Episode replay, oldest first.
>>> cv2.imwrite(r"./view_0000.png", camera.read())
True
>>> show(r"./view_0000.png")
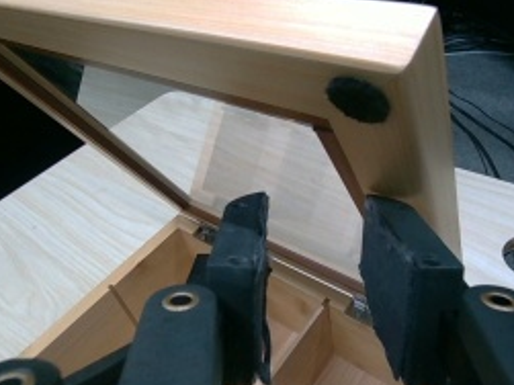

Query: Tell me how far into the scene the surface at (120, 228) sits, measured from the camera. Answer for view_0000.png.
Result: Approx. 48.0 centimeters
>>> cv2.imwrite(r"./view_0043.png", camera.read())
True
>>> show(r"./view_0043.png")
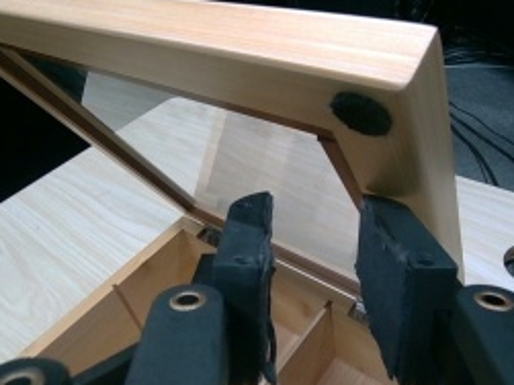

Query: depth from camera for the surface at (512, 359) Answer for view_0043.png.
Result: Approx. 5.5 centimeters
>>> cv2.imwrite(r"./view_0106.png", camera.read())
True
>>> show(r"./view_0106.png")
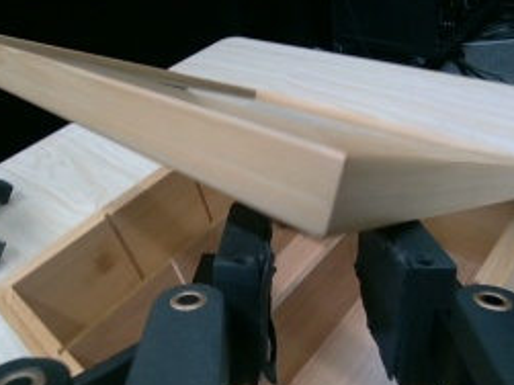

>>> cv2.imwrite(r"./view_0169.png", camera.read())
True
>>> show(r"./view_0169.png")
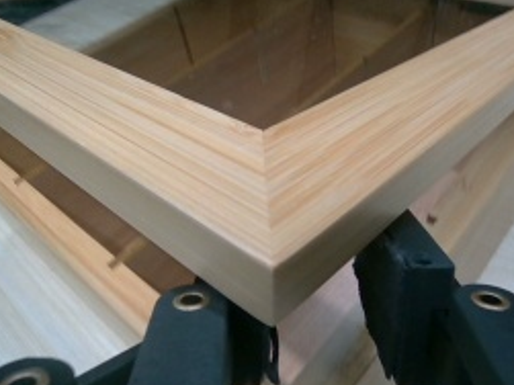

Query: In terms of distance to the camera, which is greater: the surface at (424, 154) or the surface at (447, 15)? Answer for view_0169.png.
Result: The surface at (447, 15)
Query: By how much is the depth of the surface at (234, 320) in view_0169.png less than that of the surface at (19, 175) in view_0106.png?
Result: 43.7 centimeters
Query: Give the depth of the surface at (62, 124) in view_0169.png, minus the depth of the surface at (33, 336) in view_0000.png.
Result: -30.4 centimeters
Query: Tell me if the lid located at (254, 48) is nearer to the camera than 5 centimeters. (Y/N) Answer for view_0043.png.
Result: N
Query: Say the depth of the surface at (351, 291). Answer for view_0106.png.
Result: Approx. 27.0 centimeters
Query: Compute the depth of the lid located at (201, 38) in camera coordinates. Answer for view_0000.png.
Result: Approx. 8.1 centimeters
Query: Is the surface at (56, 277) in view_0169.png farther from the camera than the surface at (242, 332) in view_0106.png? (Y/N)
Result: Y
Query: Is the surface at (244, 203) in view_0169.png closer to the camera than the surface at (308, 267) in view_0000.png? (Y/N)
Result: Y
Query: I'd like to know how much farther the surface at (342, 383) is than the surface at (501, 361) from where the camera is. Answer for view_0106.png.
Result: Approx. 18.9 centimeters
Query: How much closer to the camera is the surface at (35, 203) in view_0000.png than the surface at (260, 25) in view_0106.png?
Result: 112.6 centimeters
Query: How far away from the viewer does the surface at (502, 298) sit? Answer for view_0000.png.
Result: Approx. 6.7 centimeters
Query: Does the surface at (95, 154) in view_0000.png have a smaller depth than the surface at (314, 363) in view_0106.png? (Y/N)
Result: N
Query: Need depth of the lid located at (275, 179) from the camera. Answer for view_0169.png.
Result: Approx. 7.3 centimeters
